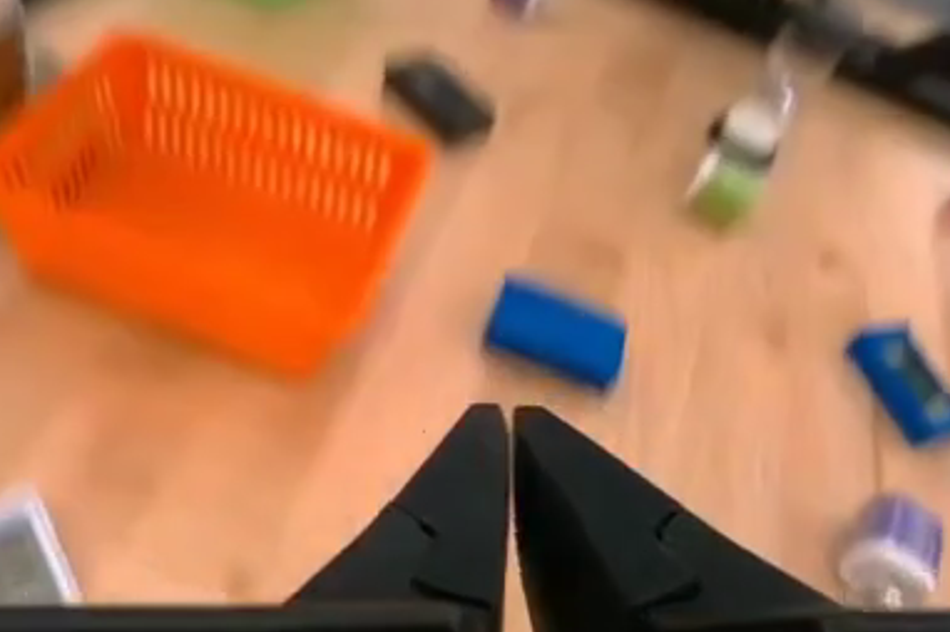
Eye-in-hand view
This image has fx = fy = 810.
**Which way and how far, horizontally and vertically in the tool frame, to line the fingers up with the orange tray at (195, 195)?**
12.1 cm to the left and 2.9 cm down.

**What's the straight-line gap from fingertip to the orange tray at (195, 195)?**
29.6 cm.

